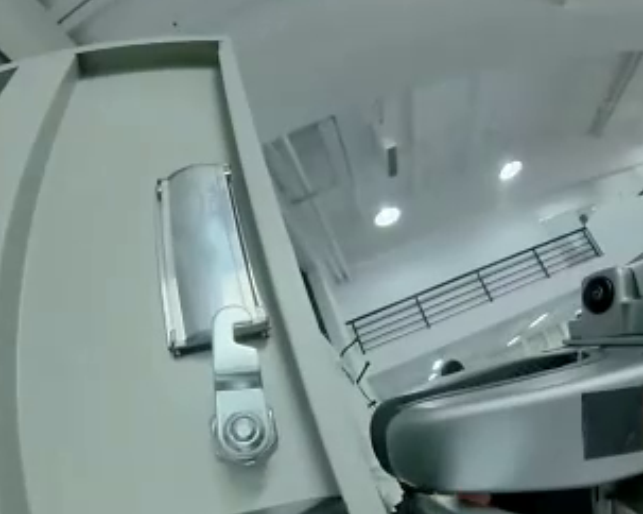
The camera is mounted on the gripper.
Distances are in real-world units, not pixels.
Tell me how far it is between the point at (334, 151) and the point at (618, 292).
5.04 m
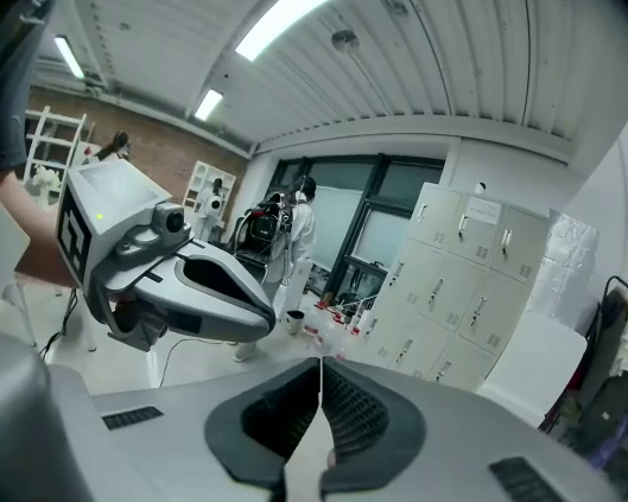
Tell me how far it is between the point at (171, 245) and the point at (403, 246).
1.36 m
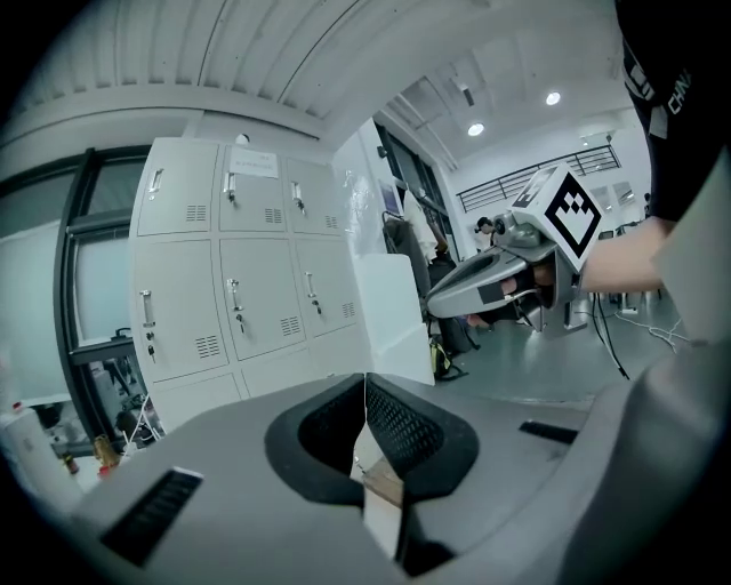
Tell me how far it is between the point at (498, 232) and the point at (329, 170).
1.02 m
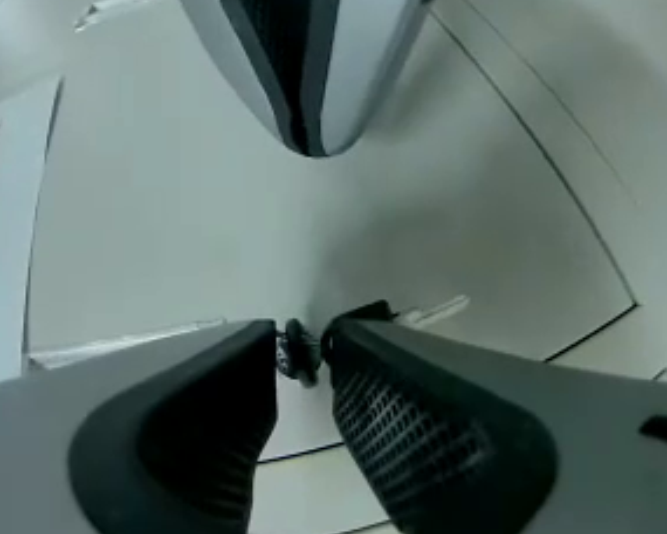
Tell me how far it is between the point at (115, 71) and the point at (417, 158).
0.21 m
